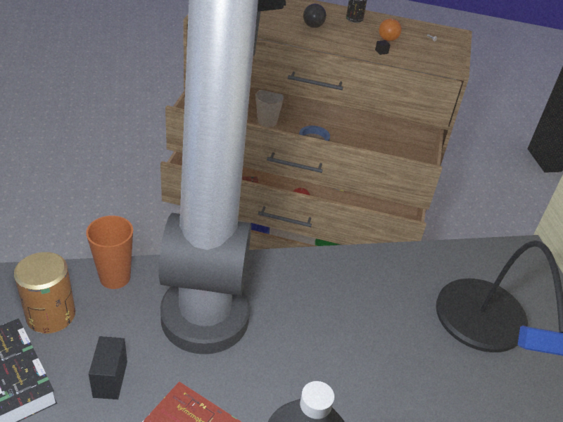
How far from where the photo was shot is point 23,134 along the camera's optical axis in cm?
271.5

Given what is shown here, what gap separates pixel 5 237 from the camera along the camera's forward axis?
227.4cm

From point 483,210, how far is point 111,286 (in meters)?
1.906

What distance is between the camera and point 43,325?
3.211 ft

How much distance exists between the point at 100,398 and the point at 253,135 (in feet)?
3.348

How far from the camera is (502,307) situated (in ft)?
3.603

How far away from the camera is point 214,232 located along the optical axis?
0.882 m

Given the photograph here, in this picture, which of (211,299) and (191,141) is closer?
(191,141)

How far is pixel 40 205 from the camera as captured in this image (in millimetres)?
2411

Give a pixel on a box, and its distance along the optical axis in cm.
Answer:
(108,368), 89.2 cm

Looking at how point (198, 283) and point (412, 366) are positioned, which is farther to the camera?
point (412, 366)

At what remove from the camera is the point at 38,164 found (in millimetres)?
2583

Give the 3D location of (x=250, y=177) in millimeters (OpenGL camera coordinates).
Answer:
(-96, 105, -2049)

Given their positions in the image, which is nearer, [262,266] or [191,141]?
[191,141]

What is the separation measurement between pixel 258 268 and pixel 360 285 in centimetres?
18.0

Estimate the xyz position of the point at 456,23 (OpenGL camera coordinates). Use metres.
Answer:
(1.048, 1.124, -3.906)

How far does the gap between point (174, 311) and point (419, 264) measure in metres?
0.455

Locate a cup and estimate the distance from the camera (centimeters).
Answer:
(112, 256), 101.1 centimeters

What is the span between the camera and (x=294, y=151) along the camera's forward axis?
1.809 metres
